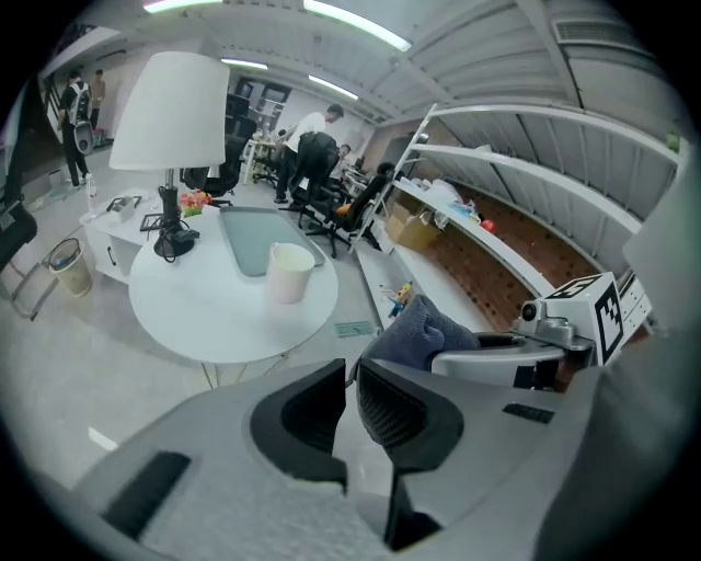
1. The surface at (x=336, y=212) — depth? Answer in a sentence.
The estimated depth of the surface at (x=336, y=212) from the camera is 64.6 inches.
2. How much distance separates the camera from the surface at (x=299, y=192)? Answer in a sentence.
The z-distance from the camera to the surface at (x=299, y=192) is 68.7 inches.
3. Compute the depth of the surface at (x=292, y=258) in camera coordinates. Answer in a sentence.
Looking through the camera, the surface at (x=292, y=258) is about 11.9 inches away.
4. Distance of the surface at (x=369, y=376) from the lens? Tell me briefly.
The depth at the surface at (x=369, y=376) is 3.7 inches.
